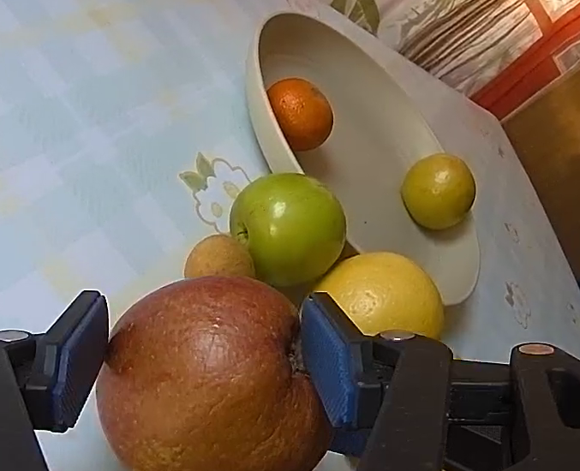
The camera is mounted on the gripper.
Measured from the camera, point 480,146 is 0.631 metres away.
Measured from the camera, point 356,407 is 0.110 metres away.
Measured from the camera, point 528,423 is 0.079 metres away.
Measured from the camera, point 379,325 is 0.240 metres away.
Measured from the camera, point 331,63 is 0.410 metres away.
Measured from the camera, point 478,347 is 0.397 metres away.
